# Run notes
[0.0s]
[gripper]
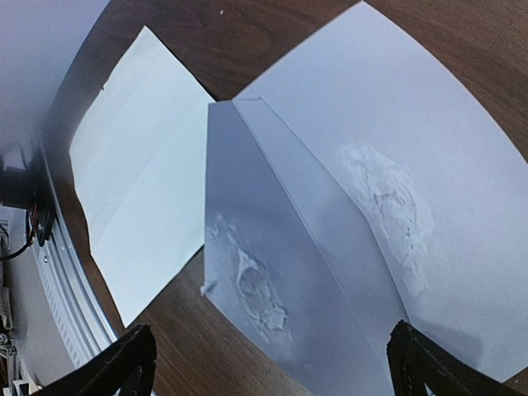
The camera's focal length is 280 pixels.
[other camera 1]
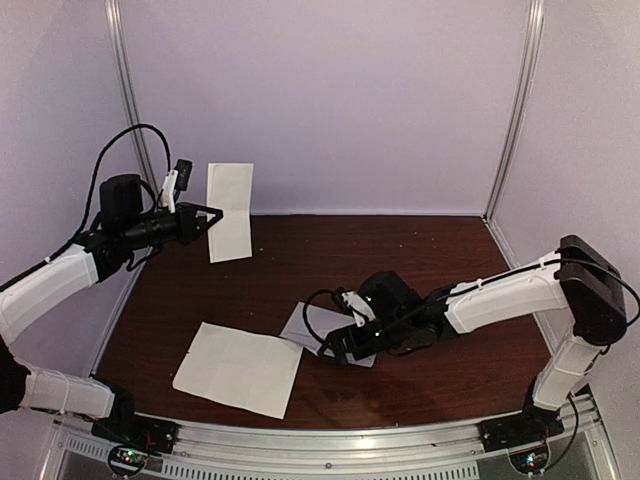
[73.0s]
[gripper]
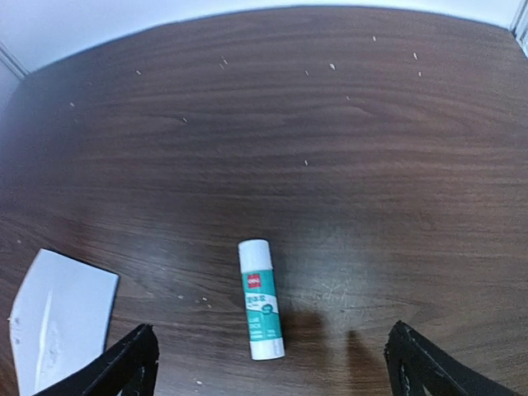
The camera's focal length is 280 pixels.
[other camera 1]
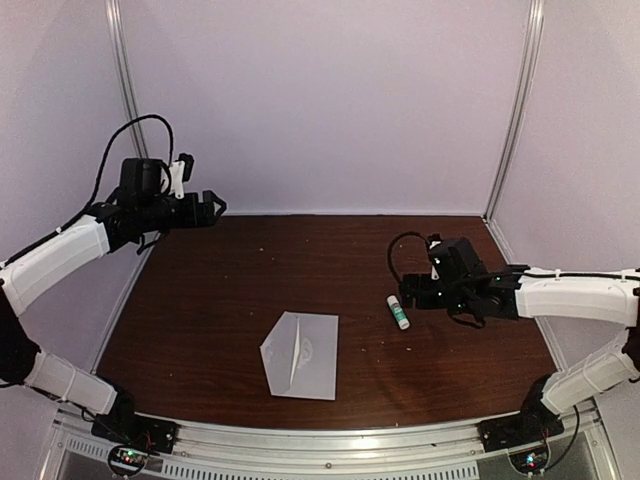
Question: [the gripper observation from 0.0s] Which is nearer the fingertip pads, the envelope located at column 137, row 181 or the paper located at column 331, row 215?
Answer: paper

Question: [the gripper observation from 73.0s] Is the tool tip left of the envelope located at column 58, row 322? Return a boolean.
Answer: False

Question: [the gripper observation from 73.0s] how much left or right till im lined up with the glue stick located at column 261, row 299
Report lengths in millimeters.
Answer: left: 6

